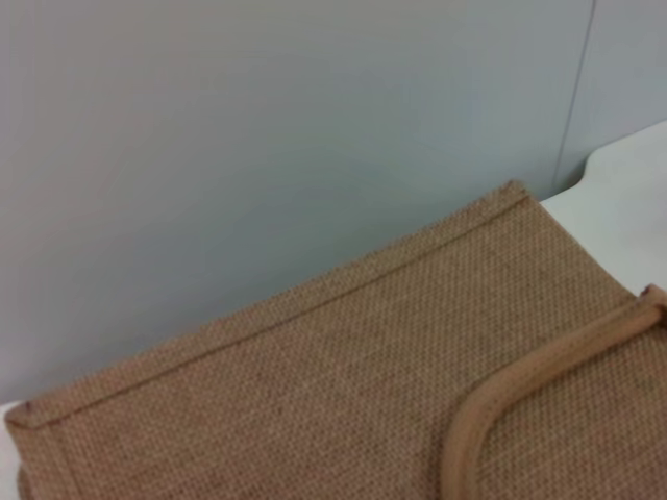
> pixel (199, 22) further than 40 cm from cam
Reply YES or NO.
NO.
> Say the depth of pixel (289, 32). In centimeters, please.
27.9 cm.
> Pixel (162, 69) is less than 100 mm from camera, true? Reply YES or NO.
NO.
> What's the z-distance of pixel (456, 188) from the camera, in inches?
15.8 in.
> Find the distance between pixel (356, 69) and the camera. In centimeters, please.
31.0 cm.
